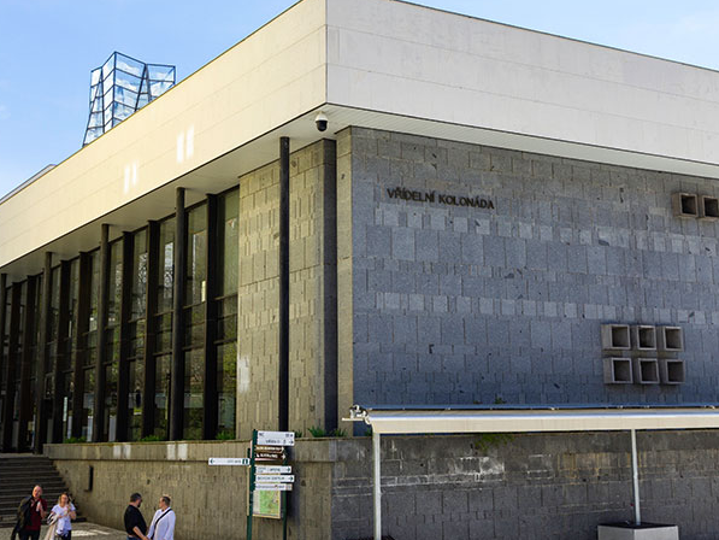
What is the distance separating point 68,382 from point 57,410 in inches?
48.3

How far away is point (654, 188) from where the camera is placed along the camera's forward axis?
2070 centimetres

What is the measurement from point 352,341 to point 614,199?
7.96 metres

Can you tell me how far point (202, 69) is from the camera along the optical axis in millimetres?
20326

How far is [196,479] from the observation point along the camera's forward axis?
62.3 ft

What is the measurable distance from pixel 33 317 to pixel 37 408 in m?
4.34

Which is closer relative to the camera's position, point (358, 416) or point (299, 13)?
point (358, 416)

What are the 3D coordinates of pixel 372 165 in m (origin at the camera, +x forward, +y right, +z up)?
(17.29, 0.28, 2.16)

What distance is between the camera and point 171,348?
23.5m

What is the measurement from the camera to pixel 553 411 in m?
15.5

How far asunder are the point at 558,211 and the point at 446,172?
307 centimetres

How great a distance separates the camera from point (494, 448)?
16.5 meters

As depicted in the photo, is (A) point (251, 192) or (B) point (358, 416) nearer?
(B) point (358, 416)

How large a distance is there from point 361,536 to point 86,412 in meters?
16.4

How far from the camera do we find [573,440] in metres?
17.3

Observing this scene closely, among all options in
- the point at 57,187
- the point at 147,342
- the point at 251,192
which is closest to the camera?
the point at 251,192

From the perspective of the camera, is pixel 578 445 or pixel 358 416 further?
pixel 578 445

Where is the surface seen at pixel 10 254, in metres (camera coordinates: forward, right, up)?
(32.35, -13.27, 0.58)

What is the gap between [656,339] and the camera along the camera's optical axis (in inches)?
776

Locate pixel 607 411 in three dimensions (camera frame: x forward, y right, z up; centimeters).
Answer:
(1604, 484, -276)

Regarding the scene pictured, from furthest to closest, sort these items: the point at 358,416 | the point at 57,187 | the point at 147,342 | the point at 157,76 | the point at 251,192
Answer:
1. the point at 157,76
2. the point at 57,187
3. the point at 147,342
4. the point at 251,192
5. the point at 358,416

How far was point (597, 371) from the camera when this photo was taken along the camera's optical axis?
19.0 m

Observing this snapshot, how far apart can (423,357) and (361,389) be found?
153 centimetres
